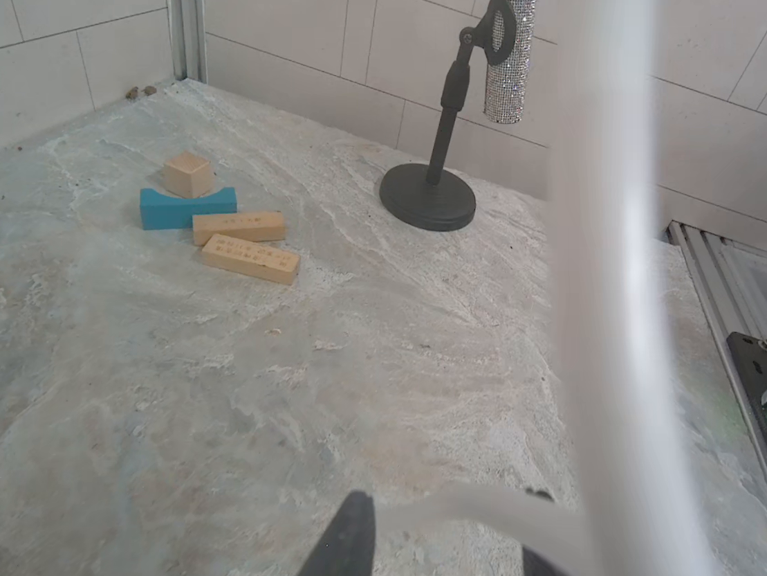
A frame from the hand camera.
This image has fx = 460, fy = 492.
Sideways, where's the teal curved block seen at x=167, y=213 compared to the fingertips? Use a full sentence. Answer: Laterally, the teal curved block seen at x=167, y=213 lies away from the gripper tips by 24.2 centimetres left.
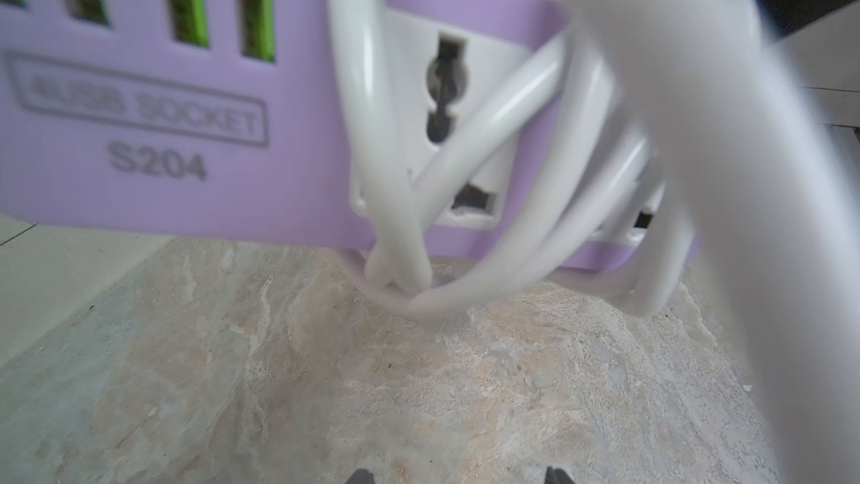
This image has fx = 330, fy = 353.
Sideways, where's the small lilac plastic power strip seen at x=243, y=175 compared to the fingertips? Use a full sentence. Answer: Laterally, the small lilac plastic power strip seen at x=243, y=175 lies away from the gripper tips by 4.2 centimetres left.
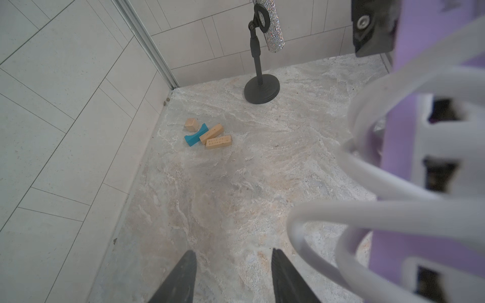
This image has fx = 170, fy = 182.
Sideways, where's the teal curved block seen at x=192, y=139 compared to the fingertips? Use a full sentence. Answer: Laterally, the teal curved block seen at x=192, y=139 lies away from the gripper tips by 12.9 centimetres left.
